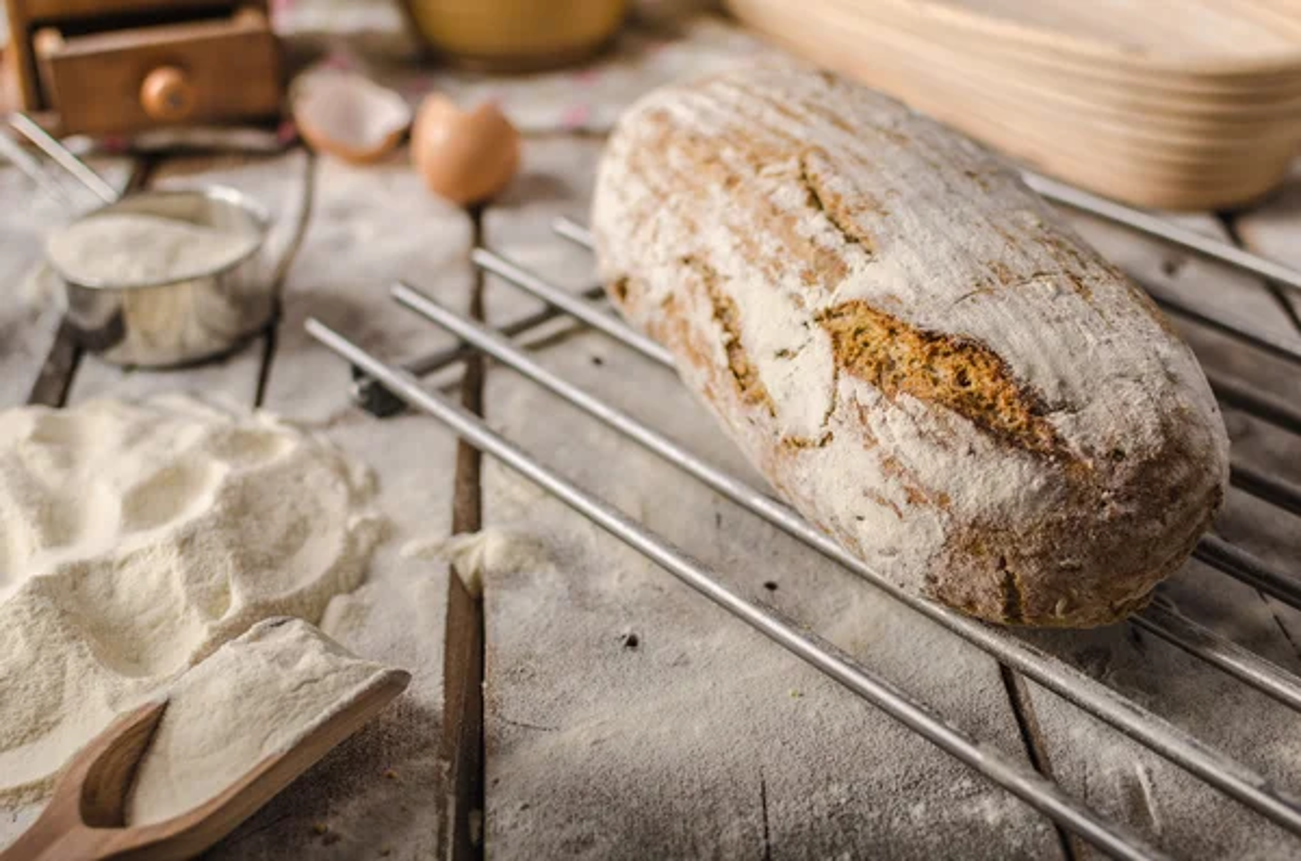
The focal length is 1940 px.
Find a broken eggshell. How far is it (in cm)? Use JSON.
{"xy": [348, 116], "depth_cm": 88.9}
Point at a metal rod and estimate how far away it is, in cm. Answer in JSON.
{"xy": [445, 358], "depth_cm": 69.9}
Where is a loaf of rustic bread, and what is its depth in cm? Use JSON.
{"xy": [913, 343], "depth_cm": 55.9}
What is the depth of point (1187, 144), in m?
0.783
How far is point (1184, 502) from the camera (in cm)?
53.5
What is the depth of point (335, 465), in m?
0.652
